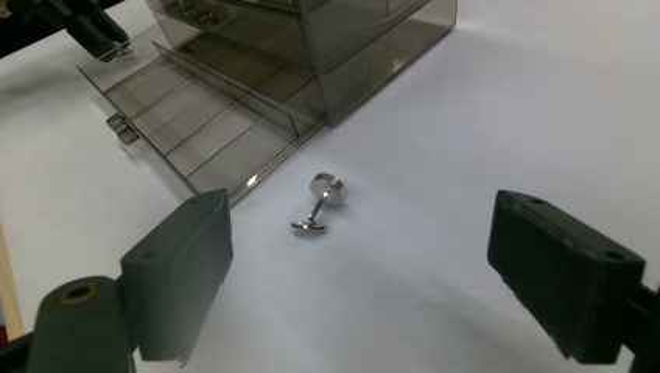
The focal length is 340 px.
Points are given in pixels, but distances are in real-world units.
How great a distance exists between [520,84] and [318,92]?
0.117m

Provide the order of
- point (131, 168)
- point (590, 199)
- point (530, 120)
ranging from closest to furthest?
1. point (590, 199)
2. point (530, 120)
3. point (131, 168)

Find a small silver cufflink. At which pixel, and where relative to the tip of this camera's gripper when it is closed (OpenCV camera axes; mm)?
(329,188), offset (-9, -8, 45)

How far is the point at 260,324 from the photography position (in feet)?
0.449

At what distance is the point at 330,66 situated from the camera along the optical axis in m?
0.180

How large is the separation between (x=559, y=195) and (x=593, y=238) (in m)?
0.091

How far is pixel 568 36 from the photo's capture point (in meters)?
0.211

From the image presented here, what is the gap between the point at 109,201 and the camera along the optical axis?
0.687 ft

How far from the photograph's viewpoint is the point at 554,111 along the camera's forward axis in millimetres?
174

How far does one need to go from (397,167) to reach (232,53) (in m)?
0.203

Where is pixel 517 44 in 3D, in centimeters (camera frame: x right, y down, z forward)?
(12.3, -9.3, 21.8)

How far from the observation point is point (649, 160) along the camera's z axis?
14.5 cm

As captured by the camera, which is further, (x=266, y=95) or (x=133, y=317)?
(x=266, y=95)

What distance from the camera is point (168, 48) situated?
0.326 metres

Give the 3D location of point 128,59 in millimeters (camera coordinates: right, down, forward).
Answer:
(-184, -118, 308)

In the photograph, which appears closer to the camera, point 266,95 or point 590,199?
point 590,199

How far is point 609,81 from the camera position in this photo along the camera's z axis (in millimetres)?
179

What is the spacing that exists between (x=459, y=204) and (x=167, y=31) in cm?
30.7
